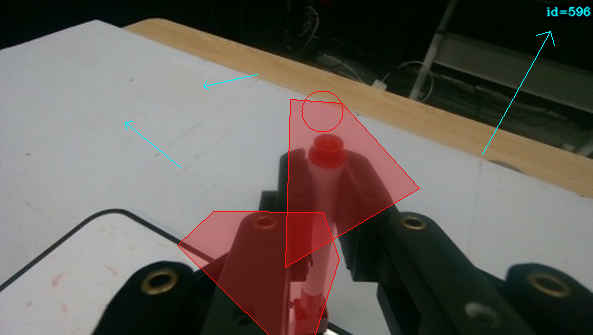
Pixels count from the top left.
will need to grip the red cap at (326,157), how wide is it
Somewhere near 0.010m.
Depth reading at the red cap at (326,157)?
The depth is 0.089m.
